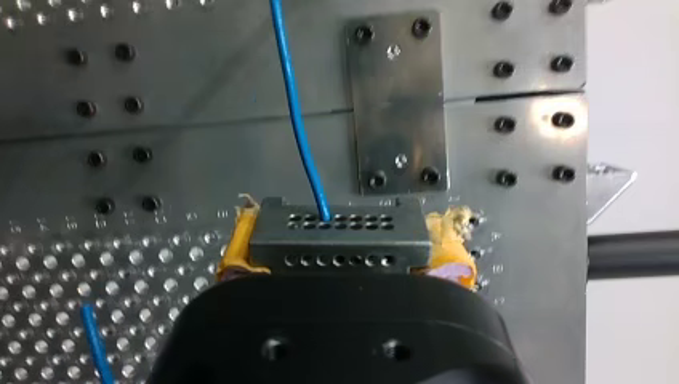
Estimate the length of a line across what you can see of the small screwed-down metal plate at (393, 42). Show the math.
Real size ≈ 5.2 cm
Edge pixels: (355, 105), (443, 100)
Apparent size = √((443 - 355)² + (105 - 100)²) = 88 px
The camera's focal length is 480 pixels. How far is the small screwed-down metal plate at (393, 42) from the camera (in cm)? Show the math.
Depth = focal length · real size / apparent size = 480 · 5.2 / 88 = 28.4 cm
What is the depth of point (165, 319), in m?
0.315
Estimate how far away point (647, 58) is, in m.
0.289
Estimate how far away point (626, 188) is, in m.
0.300
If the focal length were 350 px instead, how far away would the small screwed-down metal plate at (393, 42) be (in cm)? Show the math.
Depth = focal length · real size / apparent size = 350 · 5.2 / 88 = 20.7 cm
